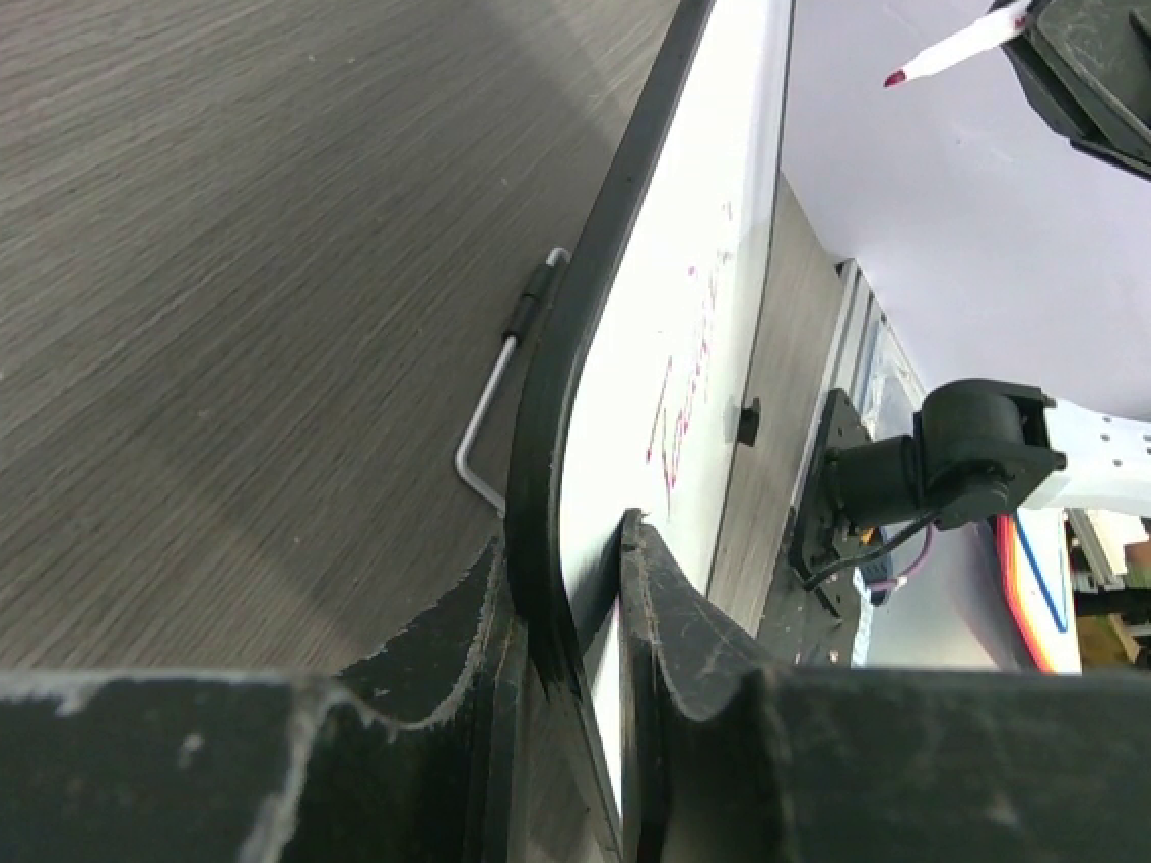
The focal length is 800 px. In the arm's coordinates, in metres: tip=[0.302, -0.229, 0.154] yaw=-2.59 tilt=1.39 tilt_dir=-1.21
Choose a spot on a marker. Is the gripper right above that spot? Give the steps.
Marker: pixel (1003, 25)
Going straight down, the gripper lands at: (227, 639)
Gap right in the picture ≈ 0.116 m
Gap up in the picture ≈ 0.180 m
Picture right, in the arm's axes = (cos(yaw), sin(yaw)) = (cos(-2.59), sin(-2.59)) = (-0.852, -0.524)
Picture up, in the arm's axes = (-sin(yaw), cos(yaw)) = (0.524, -0.852)
Move = gap right * picture right + gap up * picture up = 0.116 * (-0.852, -0.524) + 0.180 * (0.524, -0.852) = (-0.005, -0.214) m
Target = tip + move = (0.302, -0.229) + (-0.005, -0.214) = (0.297, -0.443) m
Length of the move = sqrt((-0.005)^2 + (-0.214)^2) = 0.214 m
Lined up (within 0.02 m)? 0.214 >= 0.02, so no
